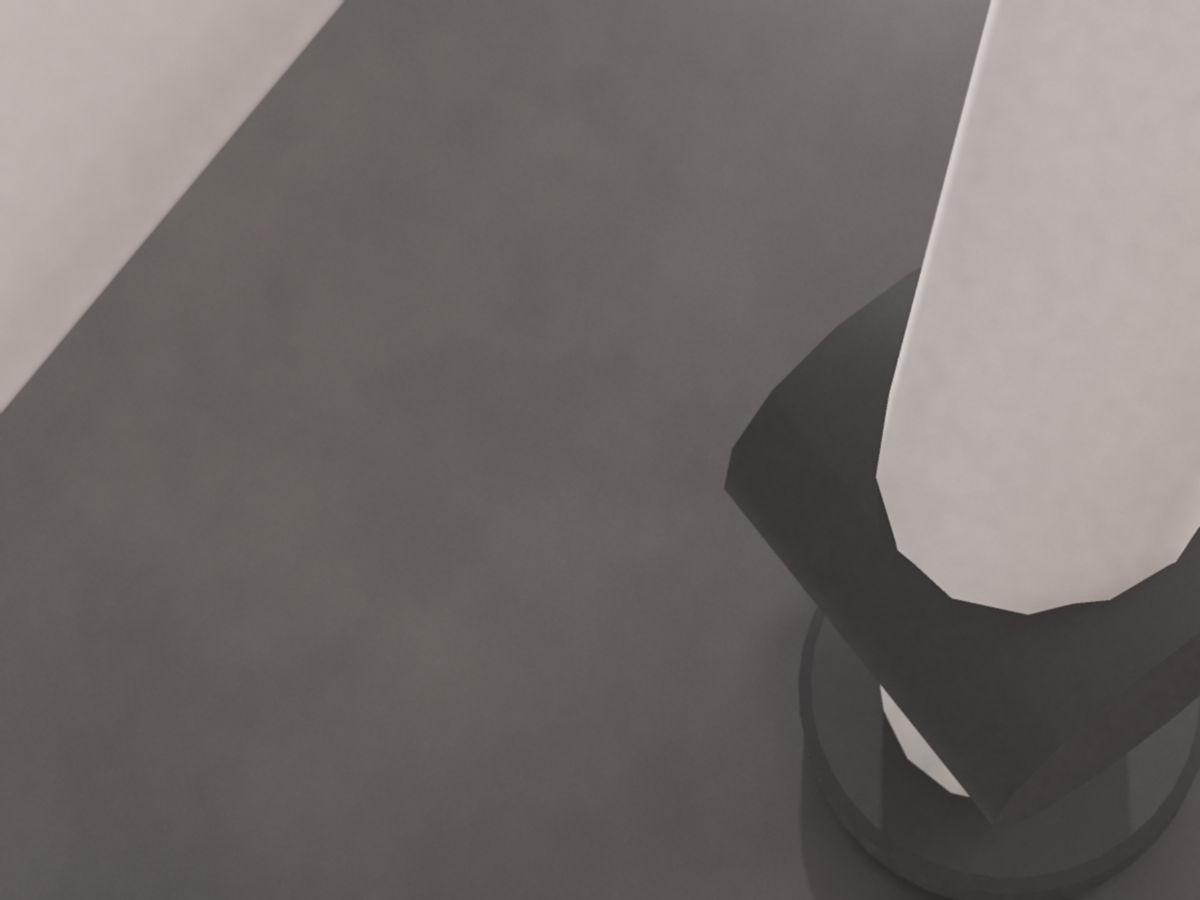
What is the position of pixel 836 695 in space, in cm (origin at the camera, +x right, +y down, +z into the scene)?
(6.9, 7.2, 64.7)

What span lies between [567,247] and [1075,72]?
448mm

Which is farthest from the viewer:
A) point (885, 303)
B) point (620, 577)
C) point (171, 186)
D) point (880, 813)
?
point (620, 577)

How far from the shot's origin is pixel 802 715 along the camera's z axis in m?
0.650

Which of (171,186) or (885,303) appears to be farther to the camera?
(885,303)

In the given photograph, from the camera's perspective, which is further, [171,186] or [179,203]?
[179,203]

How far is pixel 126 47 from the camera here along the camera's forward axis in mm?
147

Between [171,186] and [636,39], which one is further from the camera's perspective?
[636,39]

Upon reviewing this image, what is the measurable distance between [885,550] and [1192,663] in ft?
0.229

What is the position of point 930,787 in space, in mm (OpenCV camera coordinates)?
(95, 97, 634)

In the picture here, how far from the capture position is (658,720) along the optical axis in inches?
27.12

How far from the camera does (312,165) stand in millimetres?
773

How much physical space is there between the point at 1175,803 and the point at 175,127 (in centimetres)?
51.9

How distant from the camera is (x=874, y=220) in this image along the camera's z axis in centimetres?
73.3

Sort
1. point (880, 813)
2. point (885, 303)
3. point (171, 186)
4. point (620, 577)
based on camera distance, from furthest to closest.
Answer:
point (620, 577) > point (880, 813) > point (885, 303) > point (171, 186)

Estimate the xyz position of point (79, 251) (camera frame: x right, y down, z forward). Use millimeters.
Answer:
(-39, -15, 166)

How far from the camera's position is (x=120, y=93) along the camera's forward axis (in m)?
0.150

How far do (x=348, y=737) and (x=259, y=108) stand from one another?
0.231 meters

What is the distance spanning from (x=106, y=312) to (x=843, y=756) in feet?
0.998

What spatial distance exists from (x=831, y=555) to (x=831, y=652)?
175 mm

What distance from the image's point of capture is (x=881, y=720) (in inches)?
25.31

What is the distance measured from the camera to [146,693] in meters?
0.718

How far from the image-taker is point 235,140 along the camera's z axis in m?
0.781
